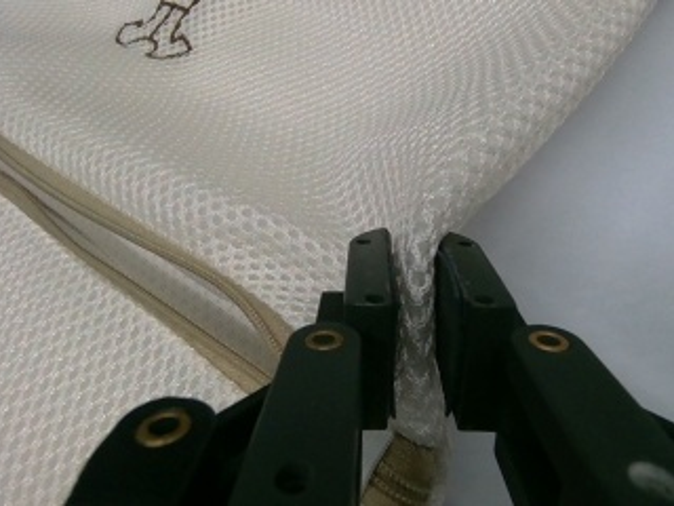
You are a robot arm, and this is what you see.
For this image, determine the depth of pixel (536, 245). (in mm)
Pixel (536, 245) sits about 129 mm away.
What is the distance between pixel (348, 108) and pixel (415, 76), measured point to point? (in mm)
It comes to 27 mm.
distance camera pixel (274, 254)
(in mm)
Depth: 123 mm.
Taking depth into account, what's the distance between pixel (624, 340) and pixel (346, 471)? (in mm)
Looks like 98 mm.
Pixel (247, 95) and pixel (624, 340): which of them is farther from the lens?
Pixel (247, 95), it's more distant.
what depth is pixel (348, 108) at
(in mm)
Somewhere near 171 mm.
From the camera's point of view, which is nearer: pixel (415, 76) or pixel (346, 471)?
It looks like pixel (346, 471) is nearer.
Any idea how far pixel (247, 95) is from pixel (274, 254)? (in mm)
Best guess: 91 mm.
